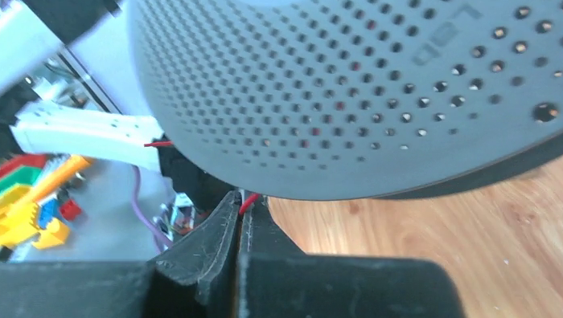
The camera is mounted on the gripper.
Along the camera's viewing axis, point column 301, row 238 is 44 centimeters out.
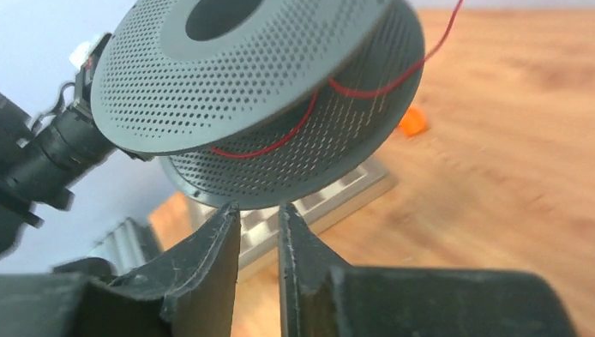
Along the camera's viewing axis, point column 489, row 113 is 50 centimeters out.
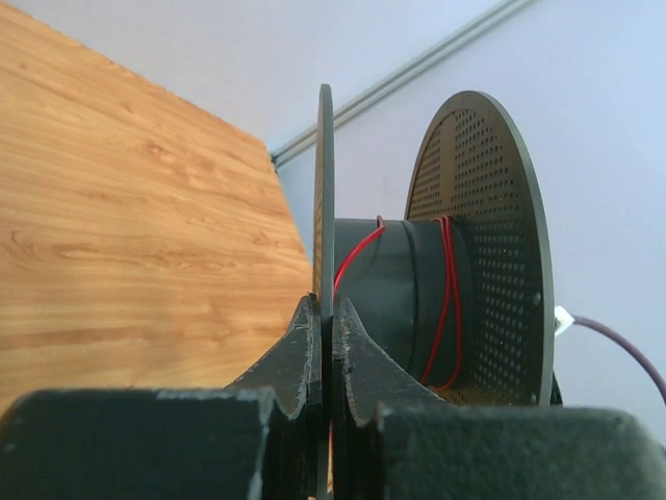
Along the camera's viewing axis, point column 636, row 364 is 75 centimeters out.
